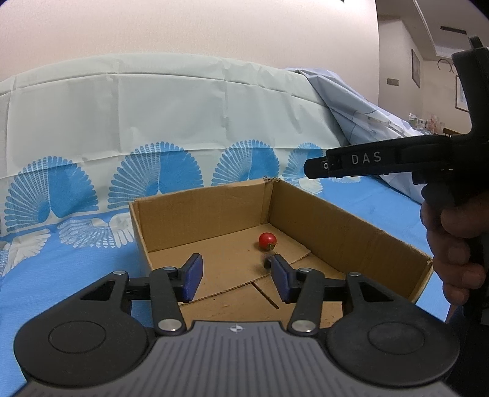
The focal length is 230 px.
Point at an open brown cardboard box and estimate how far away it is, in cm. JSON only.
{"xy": [351, 226], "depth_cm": 32.1}
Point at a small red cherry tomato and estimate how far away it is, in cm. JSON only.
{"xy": [267, 240], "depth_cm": 39.7}
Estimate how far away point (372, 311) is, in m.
0.060
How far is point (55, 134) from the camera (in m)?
0.395
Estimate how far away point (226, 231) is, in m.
0.448
